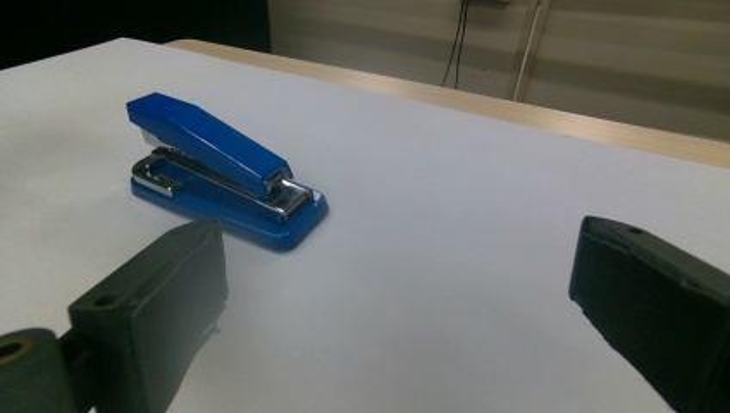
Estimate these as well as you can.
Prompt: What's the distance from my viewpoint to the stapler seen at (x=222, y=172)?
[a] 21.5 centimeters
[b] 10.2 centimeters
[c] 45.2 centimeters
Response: a

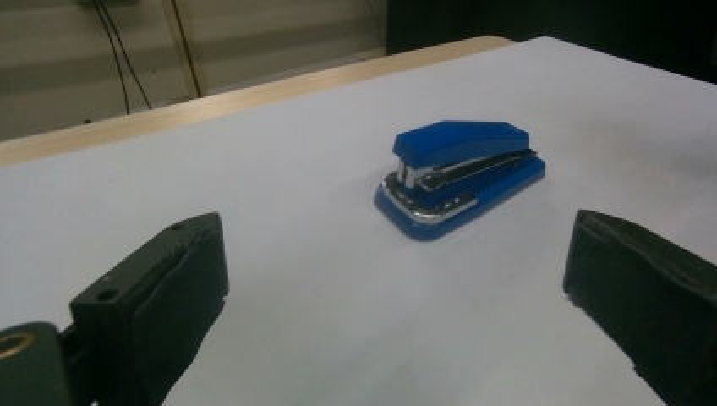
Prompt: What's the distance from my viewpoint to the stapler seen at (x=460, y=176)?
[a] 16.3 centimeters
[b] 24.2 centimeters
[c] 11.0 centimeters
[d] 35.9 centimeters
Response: b

